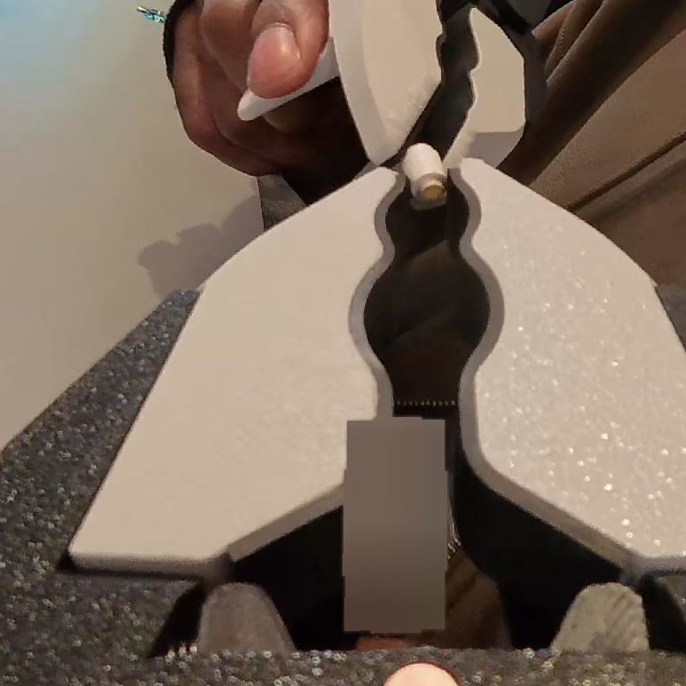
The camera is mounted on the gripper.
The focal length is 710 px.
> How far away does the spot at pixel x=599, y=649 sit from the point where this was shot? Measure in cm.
Estimated at 5.9 centimetres.
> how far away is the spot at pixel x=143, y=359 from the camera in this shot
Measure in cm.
It's 9.0 centimetres away.
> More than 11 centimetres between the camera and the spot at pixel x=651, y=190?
yes
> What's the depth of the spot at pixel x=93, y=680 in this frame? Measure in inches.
Close to 2.5 inches.
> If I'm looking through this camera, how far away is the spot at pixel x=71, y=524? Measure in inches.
The spot at pixel x=71, y=524 sits about 2.9 inches away.
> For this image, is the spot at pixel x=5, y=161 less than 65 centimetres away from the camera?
yes
